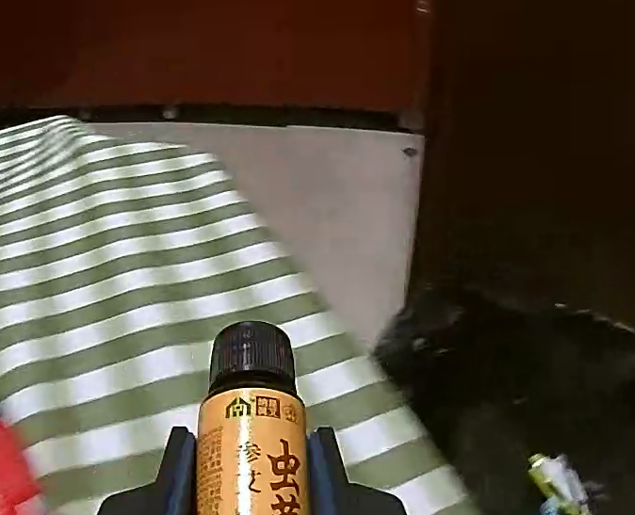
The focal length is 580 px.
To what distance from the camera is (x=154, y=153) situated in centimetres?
35.2

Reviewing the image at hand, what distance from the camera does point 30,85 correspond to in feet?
5.781

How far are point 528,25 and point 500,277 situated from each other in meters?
0.301

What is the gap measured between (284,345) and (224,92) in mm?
1718

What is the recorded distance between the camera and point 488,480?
1.095 ft

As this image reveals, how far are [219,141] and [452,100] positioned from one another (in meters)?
1.251

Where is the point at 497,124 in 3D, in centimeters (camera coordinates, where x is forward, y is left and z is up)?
(57.1, -18.7, 13.8)

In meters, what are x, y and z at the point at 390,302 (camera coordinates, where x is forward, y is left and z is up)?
(1.158, -0.146, -0.089)

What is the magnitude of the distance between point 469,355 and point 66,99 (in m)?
1.824

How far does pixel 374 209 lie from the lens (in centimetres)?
142.9

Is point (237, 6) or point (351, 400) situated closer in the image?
point (351, 400)

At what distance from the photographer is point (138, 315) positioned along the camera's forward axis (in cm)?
22.9

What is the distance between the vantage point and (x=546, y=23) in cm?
50.1

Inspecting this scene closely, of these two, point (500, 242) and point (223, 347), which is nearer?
point (223, 347)

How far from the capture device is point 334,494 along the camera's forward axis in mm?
94

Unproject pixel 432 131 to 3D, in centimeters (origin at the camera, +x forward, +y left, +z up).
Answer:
(60.5, -12.4, 13.5)

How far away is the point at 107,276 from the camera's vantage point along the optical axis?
252 millimetres

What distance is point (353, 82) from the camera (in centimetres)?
168.0

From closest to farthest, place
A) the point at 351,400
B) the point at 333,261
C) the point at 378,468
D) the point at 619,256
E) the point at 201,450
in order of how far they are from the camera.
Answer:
the point at 201,450, the point at 378,468, the point at 351,400, the point at 619,256, the point at 333,261

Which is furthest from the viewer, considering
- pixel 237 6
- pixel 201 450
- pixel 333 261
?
pixel 237 6

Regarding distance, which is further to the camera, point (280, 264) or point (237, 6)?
point (237, 6)

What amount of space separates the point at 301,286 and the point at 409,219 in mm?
1174

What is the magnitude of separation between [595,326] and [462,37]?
0.318 meters
